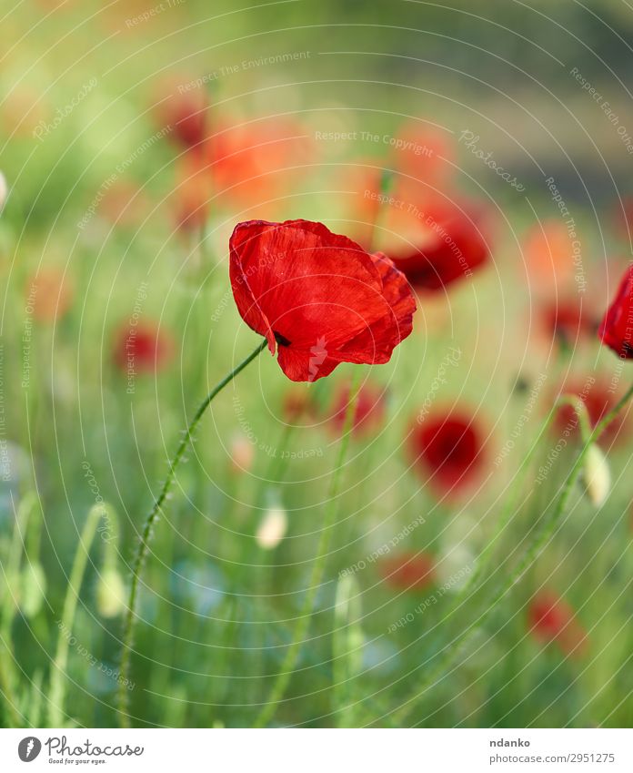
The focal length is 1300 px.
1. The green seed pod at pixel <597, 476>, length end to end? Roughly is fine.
approx. 21 millimeters
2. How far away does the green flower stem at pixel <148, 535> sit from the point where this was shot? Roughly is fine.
approx. 396 millimeters
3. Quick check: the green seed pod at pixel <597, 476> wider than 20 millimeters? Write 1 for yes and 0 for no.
0
